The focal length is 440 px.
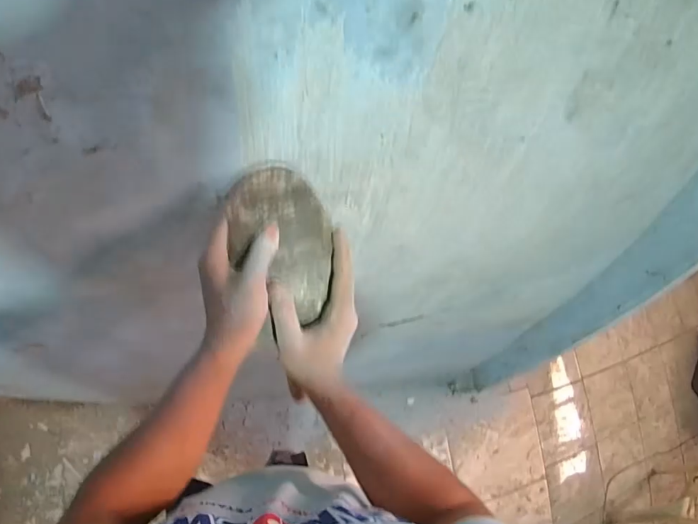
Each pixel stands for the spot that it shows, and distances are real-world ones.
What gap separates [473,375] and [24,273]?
147.4 cm

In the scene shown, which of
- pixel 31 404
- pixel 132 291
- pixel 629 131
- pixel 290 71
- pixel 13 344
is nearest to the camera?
pixel 290 71

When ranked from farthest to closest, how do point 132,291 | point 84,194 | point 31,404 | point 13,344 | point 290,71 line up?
point 31,404, point 13,344, point 132,291, point 84,194, point 290,71

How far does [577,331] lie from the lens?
3.452ft

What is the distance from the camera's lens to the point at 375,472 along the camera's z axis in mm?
434

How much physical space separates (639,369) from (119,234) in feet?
6.923

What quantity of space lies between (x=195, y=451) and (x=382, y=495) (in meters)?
0.203

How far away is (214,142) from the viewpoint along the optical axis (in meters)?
0.389

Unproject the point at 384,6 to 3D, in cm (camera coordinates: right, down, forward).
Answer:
(3.4, -19.4, 29.5)

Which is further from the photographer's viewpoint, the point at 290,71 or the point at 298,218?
the point at 298,218

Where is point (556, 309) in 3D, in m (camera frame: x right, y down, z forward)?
(0.562, 0.137, 1.076)

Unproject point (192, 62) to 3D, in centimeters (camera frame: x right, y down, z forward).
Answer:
(-12.0, -15.7, 30.2)

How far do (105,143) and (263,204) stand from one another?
6.54 inches

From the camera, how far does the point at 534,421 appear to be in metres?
1.538

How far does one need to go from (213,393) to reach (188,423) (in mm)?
40

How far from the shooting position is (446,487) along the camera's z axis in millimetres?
420

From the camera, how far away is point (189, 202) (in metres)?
0.458

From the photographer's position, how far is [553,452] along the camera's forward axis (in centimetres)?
148.9

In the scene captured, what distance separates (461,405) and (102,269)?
137.9 centimetres

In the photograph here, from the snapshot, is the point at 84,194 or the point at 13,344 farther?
the point at 13,344

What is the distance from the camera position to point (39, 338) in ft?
2.363

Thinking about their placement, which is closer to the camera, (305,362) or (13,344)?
(305,362)

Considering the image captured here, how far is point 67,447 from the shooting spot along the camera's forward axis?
1210mm
